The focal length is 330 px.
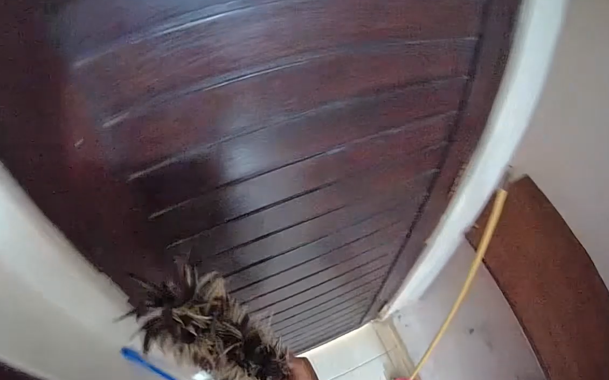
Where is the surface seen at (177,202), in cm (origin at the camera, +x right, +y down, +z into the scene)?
(-18.2, 1.6, 45.4)

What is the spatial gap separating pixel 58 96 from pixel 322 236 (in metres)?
0.58

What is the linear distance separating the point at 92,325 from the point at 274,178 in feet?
1.53

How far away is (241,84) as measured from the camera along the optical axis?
0.38 metres

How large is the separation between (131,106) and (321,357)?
66.50 inches

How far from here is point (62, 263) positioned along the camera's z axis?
390 millimetres

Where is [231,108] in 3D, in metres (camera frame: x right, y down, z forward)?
(-0.086, -0.102, 0.394)

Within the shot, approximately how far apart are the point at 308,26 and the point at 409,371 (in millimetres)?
1599

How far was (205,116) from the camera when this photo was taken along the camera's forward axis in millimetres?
382

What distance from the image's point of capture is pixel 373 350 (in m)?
1.55

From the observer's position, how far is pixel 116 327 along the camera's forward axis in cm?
59.1

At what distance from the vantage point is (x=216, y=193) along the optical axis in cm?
48.5

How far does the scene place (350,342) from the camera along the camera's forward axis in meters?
1.61

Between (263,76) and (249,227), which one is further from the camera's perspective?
(249,227)

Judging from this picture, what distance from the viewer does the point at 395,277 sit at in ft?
4.03

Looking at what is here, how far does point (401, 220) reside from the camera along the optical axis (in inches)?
34.19

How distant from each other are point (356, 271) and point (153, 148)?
2.506ft

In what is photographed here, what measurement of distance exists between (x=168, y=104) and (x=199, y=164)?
10.7cm

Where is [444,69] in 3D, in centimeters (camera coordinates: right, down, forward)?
(25.8, -21.8, 52.9)
